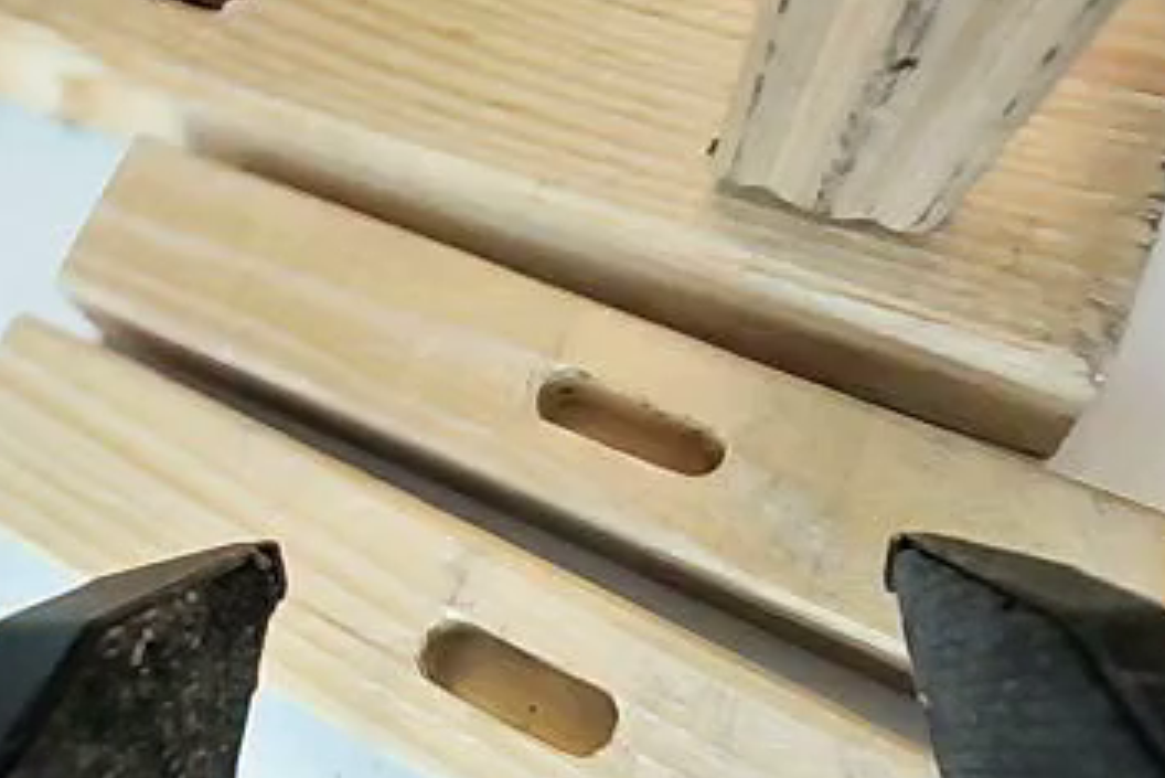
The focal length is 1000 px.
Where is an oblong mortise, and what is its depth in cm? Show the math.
Pixel: (465, 660)
Opposite edges: (424, 641), (611, 735)
Span in the image = √((611 - 424)² + (735 - 641)²) = 209 px
Physical span ≈ 3.1 cm
Depth = focal length × physical span / span in the image = 1000 × 3.1 / 209 = 14.8 cm
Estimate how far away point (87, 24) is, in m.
0.181
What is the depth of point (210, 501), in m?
0.162
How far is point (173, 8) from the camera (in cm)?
18.0
